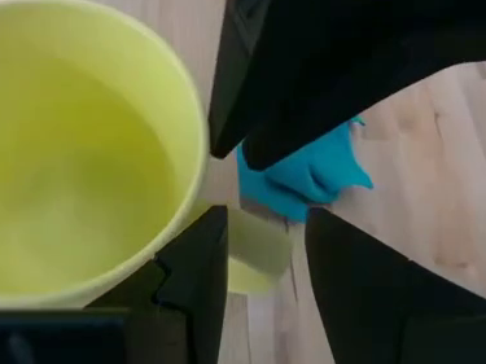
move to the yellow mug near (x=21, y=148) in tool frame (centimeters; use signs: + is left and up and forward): [7.9, 0.9, 3.3]
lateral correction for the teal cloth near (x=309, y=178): right
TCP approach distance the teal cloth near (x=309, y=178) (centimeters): 21.7
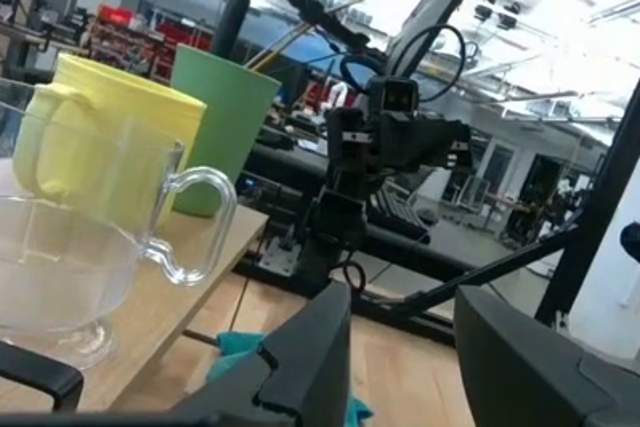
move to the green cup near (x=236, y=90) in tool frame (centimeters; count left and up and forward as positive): [11.0, 0.6, 33.5]
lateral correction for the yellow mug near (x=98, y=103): left
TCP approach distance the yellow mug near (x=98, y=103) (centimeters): 17.5
